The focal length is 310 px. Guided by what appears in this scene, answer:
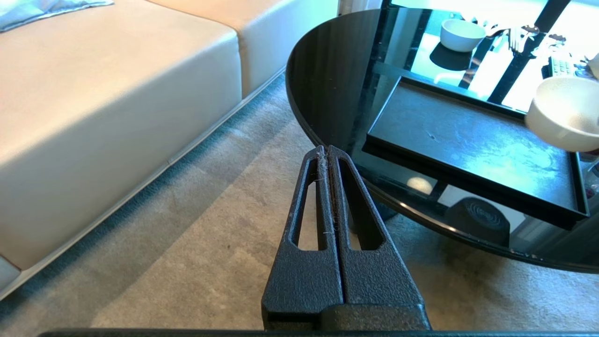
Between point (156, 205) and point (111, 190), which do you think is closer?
point (111, 190)

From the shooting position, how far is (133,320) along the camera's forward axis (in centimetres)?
73.9

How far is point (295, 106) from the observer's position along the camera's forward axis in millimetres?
618

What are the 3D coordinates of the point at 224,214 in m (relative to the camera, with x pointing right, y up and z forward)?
(-0.233, -0.121, 0.963)

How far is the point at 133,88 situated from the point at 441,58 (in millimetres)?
771

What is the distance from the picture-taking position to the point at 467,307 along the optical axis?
80.8cm

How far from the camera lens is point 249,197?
3.322ft

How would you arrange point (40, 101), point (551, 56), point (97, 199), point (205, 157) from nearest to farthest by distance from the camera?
point (40, 101), point (97, 199), point (551, 56), point (205, 157)

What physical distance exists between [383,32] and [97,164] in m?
0.830

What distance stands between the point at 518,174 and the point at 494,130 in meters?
0.115

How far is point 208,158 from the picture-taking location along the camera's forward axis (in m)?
1.126

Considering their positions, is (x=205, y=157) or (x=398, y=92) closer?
(x=398, y=92)

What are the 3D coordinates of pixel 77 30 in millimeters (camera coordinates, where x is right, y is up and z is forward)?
(-602, 396, 825)

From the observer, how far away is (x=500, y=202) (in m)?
0.480

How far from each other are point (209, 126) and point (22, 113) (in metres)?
0.492

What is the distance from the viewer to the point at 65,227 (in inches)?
27.32

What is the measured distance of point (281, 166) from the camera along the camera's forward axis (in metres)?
1.115
